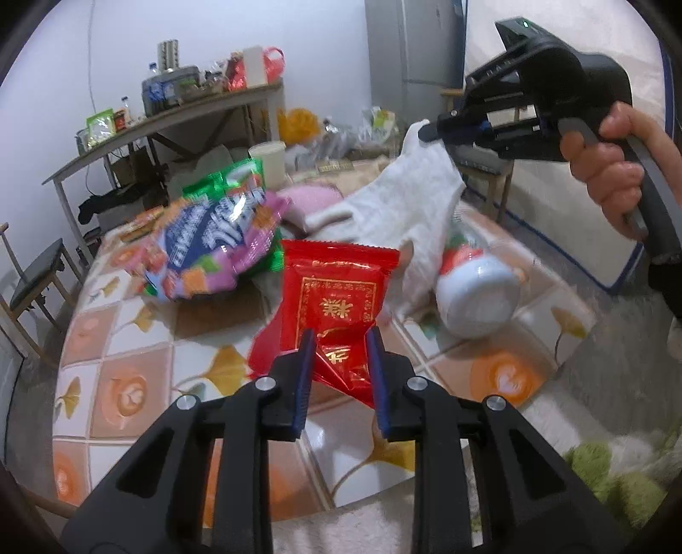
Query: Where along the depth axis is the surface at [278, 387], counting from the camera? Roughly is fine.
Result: 0.08 m
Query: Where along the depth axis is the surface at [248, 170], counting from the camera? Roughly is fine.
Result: 0.33 m
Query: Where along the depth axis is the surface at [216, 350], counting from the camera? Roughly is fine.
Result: 0.20 m
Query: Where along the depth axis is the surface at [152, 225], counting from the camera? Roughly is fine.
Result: 0.41 m
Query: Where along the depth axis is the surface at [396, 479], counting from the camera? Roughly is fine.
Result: 0.12 m
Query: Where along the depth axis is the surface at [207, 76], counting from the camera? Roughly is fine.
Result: 0.81 m
